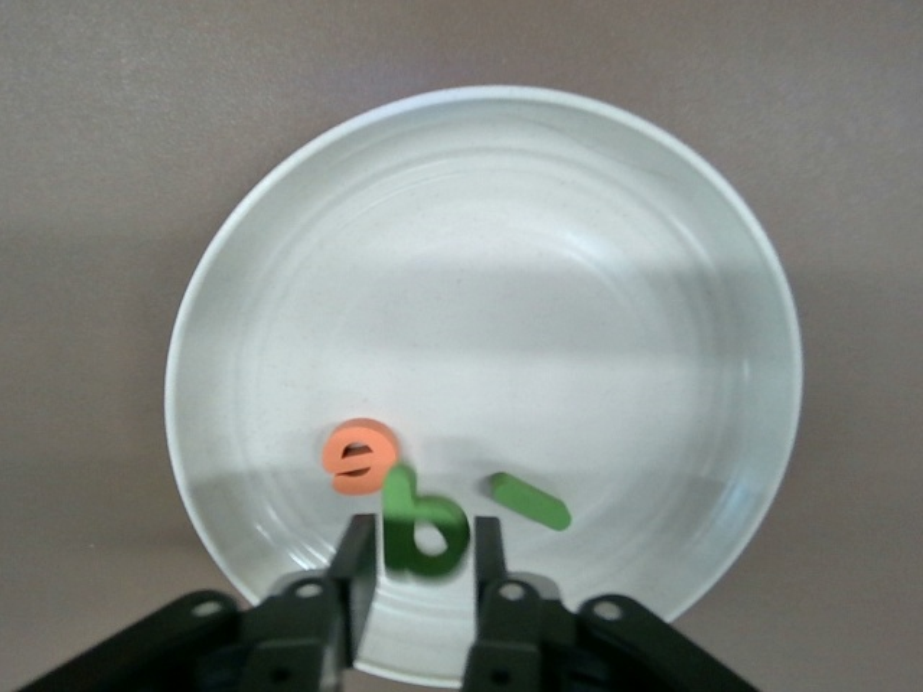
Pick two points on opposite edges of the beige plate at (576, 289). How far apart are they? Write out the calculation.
Actual size: about 19.0 cm
Edge pixels: (171, 334), (801, 363)
Size in the image = sqrt((801 - 171)^2 + (363 - 334)^2) = 631 px
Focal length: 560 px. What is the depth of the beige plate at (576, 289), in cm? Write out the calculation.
Depth = focal length * actual size / size in the image = 560 * 19.0 / 631 = 16.9 cm
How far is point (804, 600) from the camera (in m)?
0.23
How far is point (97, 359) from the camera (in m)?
0.18
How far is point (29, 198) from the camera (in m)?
0.17
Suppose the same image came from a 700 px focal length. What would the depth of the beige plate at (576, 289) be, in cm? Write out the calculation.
Depth = focal length * actual size / size in the image = 700 * 19.0 / 631 = 21.1 cm
